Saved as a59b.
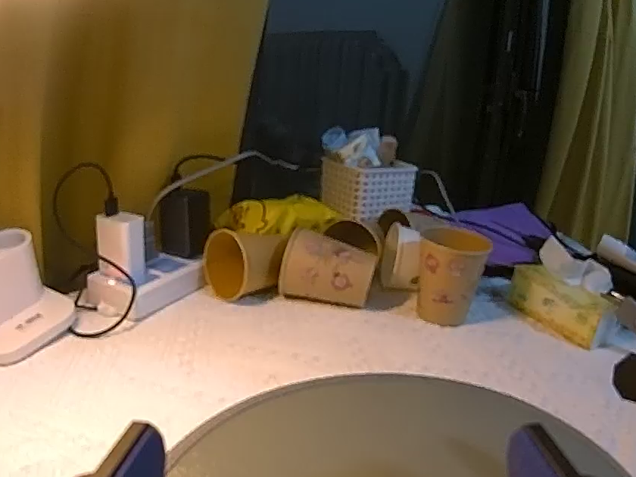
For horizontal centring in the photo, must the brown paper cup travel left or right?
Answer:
Left
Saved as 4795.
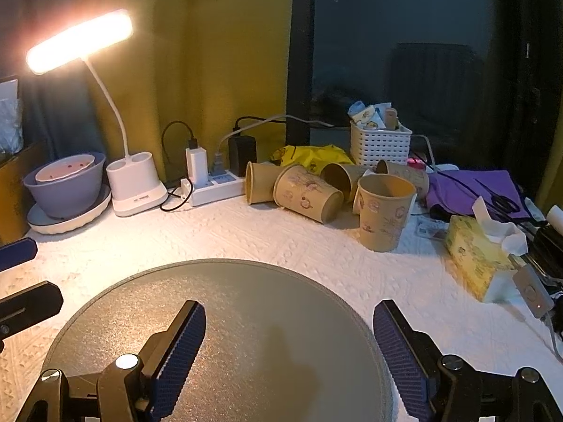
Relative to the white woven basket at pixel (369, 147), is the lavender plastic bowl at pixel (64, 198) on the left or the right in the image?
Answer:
Left
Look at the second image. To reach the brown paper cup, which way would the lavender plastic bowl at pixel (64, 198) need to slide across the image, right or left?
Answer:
Right
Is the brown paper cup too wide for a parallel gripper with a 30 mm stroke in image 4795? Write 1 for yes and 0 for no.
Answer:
1
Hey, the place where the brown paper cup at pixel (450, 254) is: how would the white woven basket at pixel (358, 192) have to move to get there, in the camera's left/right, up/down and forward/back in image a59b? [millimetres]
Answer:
Right by 74 mm / down by 92 mm / back by 151 mm
